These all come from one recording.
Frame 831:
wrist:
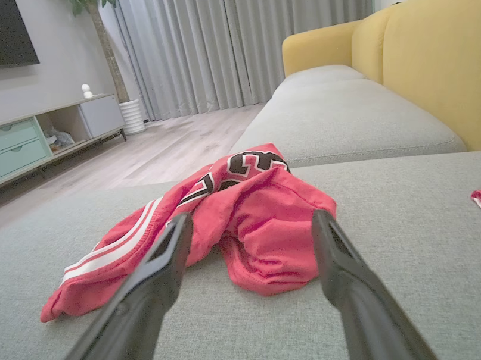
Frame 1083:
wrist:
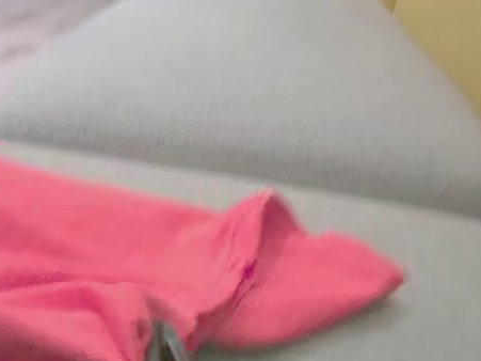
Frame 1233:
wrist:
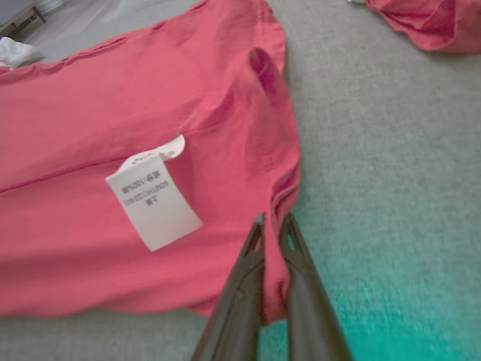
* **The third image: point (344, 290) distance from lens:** 8 centimeters
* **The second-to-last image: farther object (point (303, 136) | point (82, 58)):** Point (82, 58)
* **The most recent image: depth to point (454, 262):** 7 centimeters
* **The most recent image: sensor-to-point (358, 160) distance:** 10 centimeters
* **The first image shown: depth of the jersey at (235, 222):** 27 centimeters
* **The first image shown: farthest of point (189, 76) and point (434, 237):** Point (189, 76)
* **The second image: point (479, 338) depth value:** 23 centimeters
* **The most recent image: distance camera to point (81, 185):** 14 centimeters
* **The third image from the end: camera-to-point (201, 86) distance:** 392 centimeters
